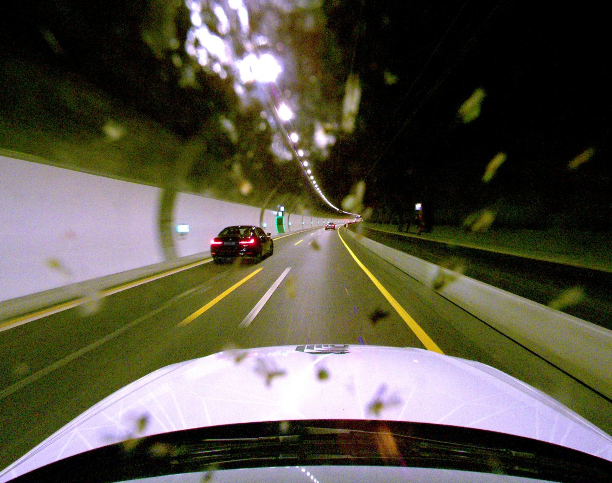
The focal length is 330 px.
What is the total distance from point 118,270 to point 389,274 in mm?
8554

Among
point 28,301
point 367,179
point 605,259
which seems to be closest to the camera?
point 28,301

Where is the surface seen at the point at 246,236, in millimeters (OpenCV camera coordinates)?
(-2005, -195, 11169)

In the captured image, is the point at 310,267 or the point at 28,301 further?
the point at 310,267

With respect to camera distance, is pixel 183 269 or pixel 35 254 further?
pixel 183 269

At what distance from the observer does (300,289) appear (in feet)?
24.9

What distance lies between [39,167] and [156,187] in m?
5.38

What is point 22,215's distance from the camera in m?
7.74

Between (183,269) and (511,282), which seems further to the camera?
(183,269)

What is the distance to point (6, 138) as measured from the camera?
22.6 feet

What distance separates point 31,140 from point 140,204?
5048mm

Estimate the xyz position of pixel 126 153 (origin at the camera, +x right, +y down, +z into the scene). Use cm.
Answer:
(-574, -281, 1057)

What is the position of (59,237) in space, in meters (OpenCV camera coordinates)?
(-6.42, -0.12, 8.84)

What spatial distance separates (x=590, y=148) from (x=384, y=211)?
48174 mm

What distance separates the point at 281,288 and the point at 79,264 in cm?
596

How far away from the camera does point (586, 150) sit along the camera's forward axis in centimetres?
1119

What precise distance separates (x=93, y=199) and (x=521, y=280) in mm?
12065

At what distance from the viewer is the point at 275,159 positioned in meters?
25.1

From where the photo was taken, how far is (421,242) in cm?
2300

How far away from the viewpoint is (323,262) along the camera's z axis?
12678 millimetres

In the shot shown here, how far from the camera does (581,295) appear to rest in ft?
21.0

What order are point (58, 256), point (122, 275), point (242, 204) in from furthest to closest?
point (242, 204) → point (122, 275) → point (58, 256)

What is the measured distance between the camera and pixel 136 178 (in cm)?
1164
